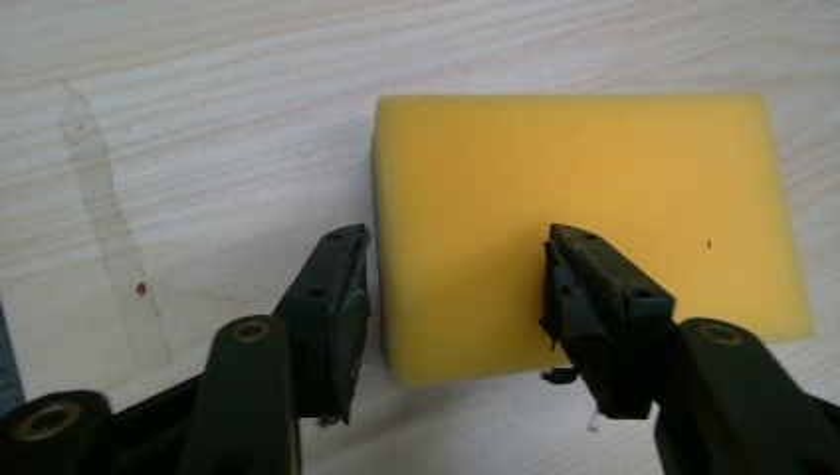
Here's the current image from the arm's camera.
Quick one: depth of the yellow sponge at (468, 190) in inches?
4.4 inches
